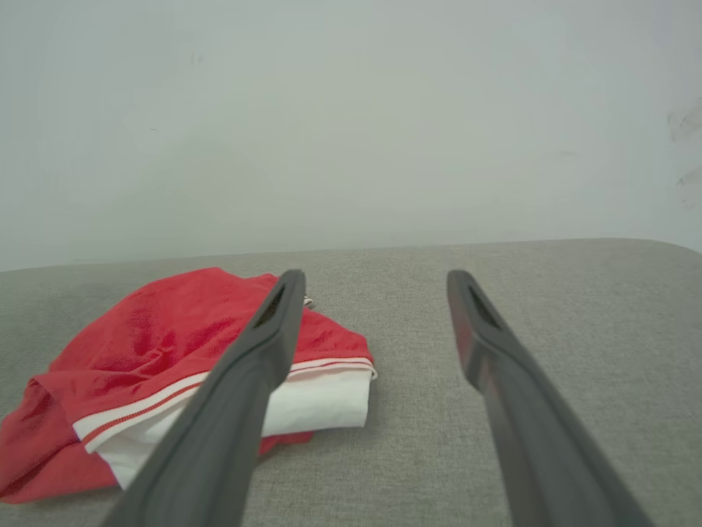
Work out how far the spot at column 102, row 204 is from the camera's viewpoint. (Unit: cm) A rough figure will do. Tell me briefly.
Roughly 67 cm from the viewpoint.
Distance, the garment at column 159, row 344 to the spot at column 632, row 170? (Unit: cm) A rough figure will do. Tell me briefly.
66 cm or so.
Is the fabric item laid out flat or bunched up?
It is loosely bunched up, with creases and folds.
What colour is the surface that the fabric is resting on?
Grey.
Tell me the distance from the viewpoint to the garment at column 159, row 344. (Unit: cm) A rough figure will do. Tell me briefly.
24 cm, roughly.
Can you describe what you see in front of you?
A piece of red and white fabric, which looks like a garment, lies on a flat grey surface, on the left side of the view. Behind the surface is a plain, pale wall with a few faint marks. The two fingers of my gripper reach in from the bottom of the view.
